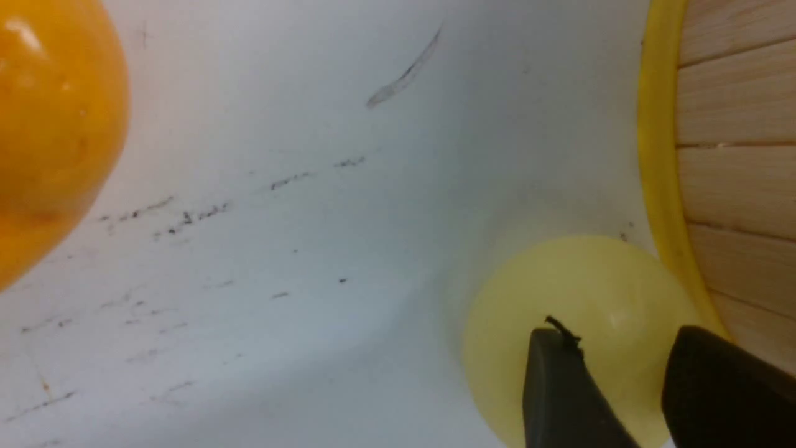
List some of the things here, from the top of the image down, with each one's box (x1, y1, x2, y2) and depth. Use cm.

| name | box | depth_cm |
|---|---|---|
| orange fruit | [0, 0, 129, 290] | 8.6 |
| wooden basket | [639, 0, 796, 374] | 12.2 |

